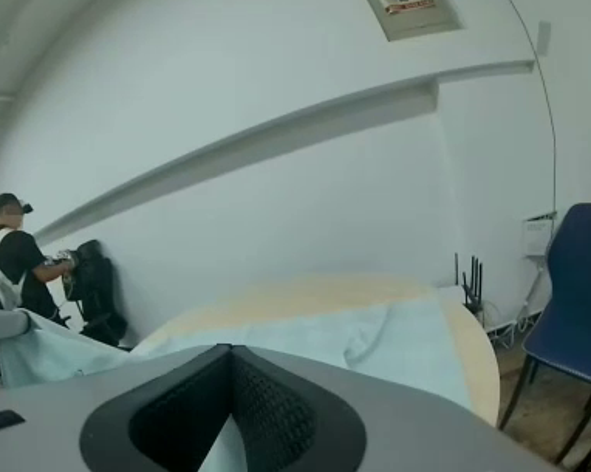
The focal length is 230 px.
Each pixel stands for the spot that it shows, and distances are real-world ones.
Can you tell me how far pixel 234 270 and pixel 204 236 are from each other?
287 mm

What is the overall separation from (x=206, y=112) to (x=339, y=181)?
2.590 ft

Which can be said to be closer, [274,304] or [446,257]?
[274,304]

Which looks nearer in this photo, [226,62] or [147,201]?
[226,62]

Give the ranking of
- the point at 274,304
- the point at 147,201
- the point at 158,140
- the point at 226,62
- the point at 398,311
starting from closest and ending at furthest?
the point at 398,311
the point at 274,304
the point at 226,62
the point at 158,140
the point at 147,201

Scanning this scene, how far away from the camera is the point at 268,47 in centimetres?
95.4

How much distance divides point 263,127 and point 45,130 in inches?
77.19

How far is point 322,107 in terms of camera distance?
3.571 ft

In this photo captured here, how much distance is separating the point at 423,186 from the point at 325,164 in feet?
1.716

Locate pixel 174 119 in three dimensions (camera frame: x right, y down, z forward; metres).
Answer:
(-0.645, -0.651, 1.083)

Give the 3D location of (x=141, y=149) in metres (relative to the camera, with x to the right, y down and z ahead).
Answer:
(-0.901, -0.530, 1.142)

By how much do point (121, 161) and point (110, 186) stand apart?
8.05 inches

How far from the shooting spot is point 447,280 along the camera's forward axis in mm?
1274

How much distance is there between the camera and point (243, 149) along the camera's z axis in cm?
125.0

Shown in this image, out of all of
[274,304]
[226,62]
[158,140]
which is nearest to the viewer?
[274,304]

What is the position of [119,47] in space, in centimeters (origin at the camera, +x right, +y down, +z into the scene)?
(-106.2, -125.3, 97.0)

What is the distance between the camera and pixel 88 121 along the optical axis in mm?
1119

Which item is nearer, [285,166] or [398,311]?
[398,311]

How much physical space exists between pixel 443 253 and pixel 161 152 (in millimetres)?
1674

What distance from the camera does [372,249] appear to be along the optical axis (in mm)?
1289

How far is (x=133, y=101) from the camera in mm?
1066

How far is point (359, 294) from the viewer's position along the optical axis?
0.773m

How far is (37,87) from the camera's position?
105.8 centimetres
